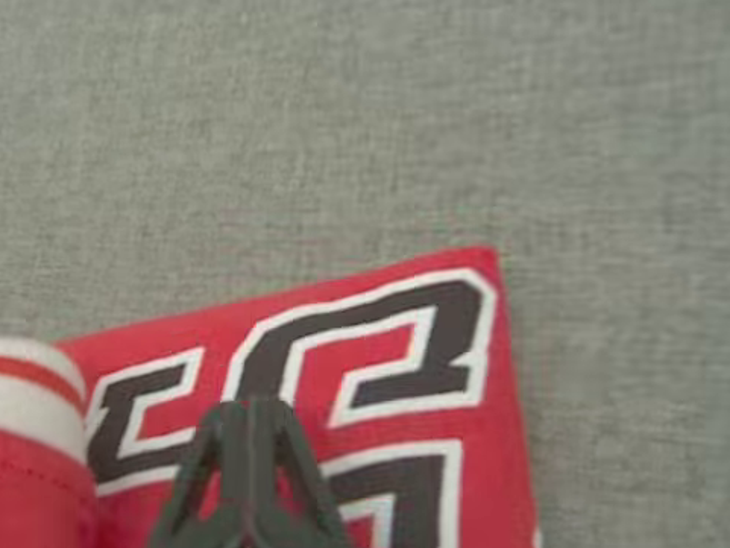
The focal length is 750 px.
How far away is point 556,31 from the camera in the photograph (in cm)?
15.6

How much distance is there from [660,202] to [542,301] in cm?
2.5

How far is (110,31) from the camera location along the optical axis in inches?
7.42

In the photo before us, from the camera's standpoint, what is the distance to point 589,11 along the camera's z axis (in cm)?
15.6

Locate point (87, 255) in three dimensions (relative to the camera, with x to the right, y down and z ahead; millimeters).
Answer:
(-62, -5, 162)

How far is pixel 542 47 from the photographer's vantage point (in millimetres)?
155

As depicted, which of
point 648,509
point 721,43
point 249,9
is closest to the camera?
point 648,509

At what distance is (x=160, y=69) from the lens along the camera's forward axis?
0.584 feet

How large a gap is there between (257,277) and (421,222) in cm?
3.3

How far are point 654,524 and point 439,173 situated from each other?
71 millimetres

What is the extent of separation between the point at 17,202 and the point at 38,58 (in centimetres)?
4.3

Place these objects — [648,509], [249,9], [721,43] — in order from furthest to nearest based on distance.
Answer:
1. [249,9]
2. [721,43]
3. [648,509]

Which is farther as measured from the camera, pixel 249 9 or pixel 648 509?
pixel 249 9

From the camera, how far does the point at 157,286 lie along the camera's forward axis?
154 millimetres

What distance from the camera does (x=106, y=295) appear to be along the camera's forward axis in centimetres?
15.6

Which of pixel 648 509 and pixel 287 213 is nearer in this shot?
pixel 648 509

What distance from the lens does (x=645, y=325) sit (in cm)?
13.1

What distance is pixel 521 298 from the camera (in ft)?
0.447

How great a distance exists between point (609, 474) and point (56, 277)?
118 millimetres

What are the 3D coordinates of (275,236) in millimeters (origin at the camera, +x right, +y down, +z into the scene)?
(-18, -8, 153)

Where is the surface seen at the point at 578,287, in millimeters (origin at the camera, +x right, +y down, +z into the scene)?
(35, 3, 135)

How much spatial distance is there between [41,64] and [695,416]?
16.9 centimetres

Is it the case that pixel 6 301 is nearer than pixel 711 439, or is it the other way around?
pixel 711 439
